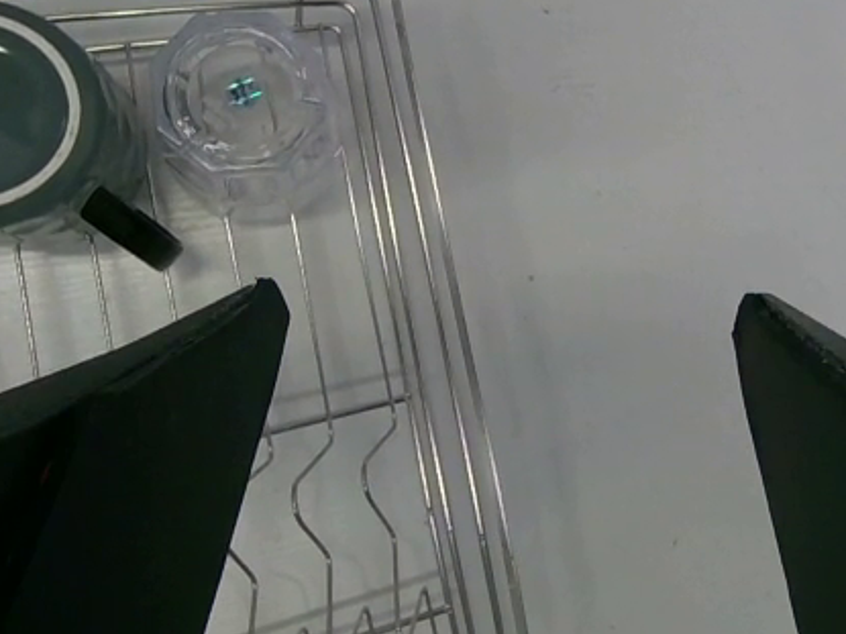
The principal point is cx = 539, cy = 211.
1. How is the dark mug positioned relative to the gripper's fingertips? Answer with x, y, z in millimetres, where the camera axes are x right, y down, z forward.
(-178, -45, 128)
